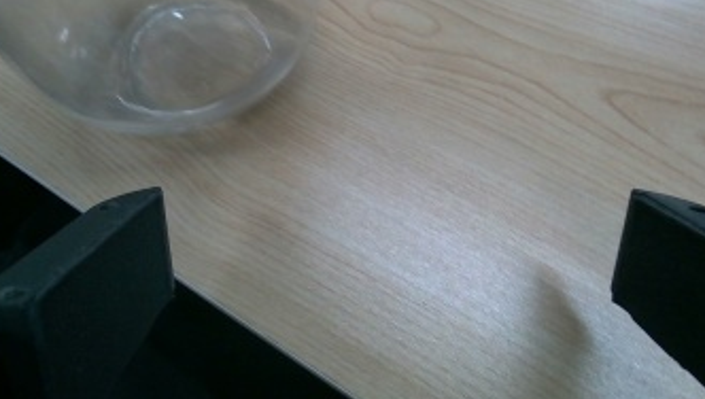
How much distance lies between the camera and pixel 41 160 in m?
0.127

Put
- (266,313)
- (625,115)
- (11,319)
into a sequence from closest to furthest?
(11,319) < (266,313) < (625,115)

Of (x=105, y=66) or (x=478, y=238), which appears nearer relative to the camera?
(x=478, y=238)

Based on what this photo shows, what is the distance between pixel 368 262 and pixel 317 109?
0.048 metres

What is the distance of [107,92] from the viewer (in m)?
0.134

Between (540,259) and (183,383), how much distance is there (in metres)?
0.087

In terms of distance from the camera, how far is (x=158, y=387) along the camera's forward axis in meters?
0.101

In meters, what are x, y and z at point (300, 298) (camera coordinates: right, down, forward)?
(-0.012, 0.023, 0.110)

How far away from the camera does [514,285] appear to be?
11.0 cm

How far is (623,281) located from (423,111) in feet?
0.222

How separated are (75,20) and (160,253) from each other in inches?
4.35

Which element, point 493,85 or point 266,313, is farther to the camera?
point 493,85

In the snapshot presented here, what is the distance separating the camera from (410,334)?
0.346ft

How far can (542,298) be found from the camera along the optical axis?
0.109m

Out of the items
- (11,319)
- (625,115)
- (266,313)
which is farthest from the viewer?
(625,115)

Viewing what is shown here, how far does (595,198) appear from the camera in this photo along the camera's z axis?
0.392 feet

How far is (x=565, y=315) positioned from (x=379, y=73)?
0.271ft

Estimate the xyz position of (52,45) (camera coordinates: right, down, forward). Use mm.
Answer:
(-95, -49, 142)

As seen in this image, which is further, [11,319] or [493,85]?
[493,85]

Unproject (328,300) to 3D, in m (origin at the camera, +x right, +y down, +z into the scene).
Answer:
(-0.006, 0.023, 0.109)

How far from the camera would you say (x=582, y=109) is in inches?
5.17

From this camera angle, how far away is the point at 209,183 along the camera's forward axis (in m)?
0.123

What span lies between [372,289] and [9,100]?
122 millimetres
